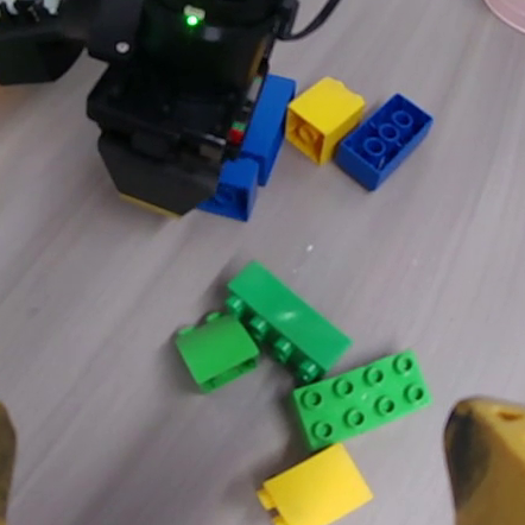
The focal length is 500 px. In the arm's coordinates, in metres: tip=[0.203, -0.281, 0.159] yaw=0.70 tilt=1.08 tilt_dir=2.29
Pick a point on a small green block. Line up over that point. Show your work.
Small green block: pixel (342, 406)
Where the gripper would land: (233, 471)
Error right in the image ≈ 0.051 m
Error up in the image ≈ 0.028 m
Image right, in the arm's axes = (cos(yaw), sin(yaw)) = (cos(0.70), sin(0.70)) = (0.765, 0.644)
Image up, in the arm's axes = (-sin(yaw), cos(yaw)) = (-0.644, 0.765)
Move = error right × image right + error up × image up = 0.051 × (0.765, 0.644) + 0.028 × (-0.644, 0.765) = (0.021, 0.054) m
New position = tip + move = (0.203, -0.281) + (0.021, 0.054) = (0.224, -0.227) m
Length of the move = √(0.021² + 0.054²) = 0.058 m
Lined up to begin with (within 0.02 m)? 0.058 ≥ 0.02, so no
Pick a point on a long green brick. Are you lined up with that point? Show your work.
Long green brick: pixel (296, 334)
Where the gripper would land: (233, 471)
Error right in the image ≈ 0.030 m
Error up in the image ≈ 0.061 m
Image right, in the arm's axes = (cos(yaw), sin(yaw)) = (cos(0.70), sin(0.70)) = (0.765, 0.644)
Image up, in the arm's axes = (-sin(yaw), cos(yaw)) = (-0.644, 0.765)
Move = error right × image right + error up × image up = 0.030 × (0.765, 0.644) + 0.061 × (-0.644, 0.765) = (-0.016, 0.066) m
New position = tip + move = (0.203, -0.281) + (-0.016, 0.066) = (0.187, -0.215) m
Length of the move = √((-0.016)² + 0.066²) = 0.068 m
Lined up (within 0.02 m)? 0.068 ≥ 0.02, so no
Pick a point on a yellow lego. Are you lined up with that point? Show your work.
Yellow lego: pixel (320, 489)
Where the gripper would land: (233, 471)
Error right in the image ≈ 0.037 m
Error up in the image ≈ -0.012 m
Image right, in the arm's axes = (cos(yaw), sin(yaw)) = (cos(0.70), sin(0.70)) = (0.765, 0.644)
Image up, in the arm's axes = (-sin(yaw), cos(yaw)) = (-0.644, 0.765)
Move = error right × image right + error up × image up = 0.037 × (0.765, 0.644) + (-0.012) × (-0.644, 0.765) = (0.036, 0.015) m
New position = tip + move = (0.203, -0.281) + (0.036, 0.015) = (0.239, -0.266) m
Length of the move = √(0.036² + 0.015²) = 0.039 m
Lined up (within 0.02 m)? 0.039 ≥ 0.02, so no
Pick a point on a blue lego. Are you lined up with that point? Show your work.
Blue lego: pixel (381, 143)
Where the gripper would land: (233, 471)
Error right in the image ≈ 0.093 m
Error up in the image ≈ 0.179 m
Image right, in the arm's axes = (cos(yaw), sin(yaw)) = (cos(0.70), sin(0.70)) = (0.765, 0.644)
Image up, in the arm's axes = (-sin(yaw), cos(yaw)) = (-0.644, 0.765)
Move = error right × image right + error up × image up = 0.093 × (0.765, 0.644) + 0.179 × (-0.644, 0.765) = (-0.044, 0.197) m
New position = tip + move = (0.203, -0.281) + (-0.044, 0.197) = (0.159, -0.084) m
Length of the move = √((-0.044)² + 0.197²) = 0.202 m
Lined up (within 0.02 m)? 0.202 ≥ 0.02, so no
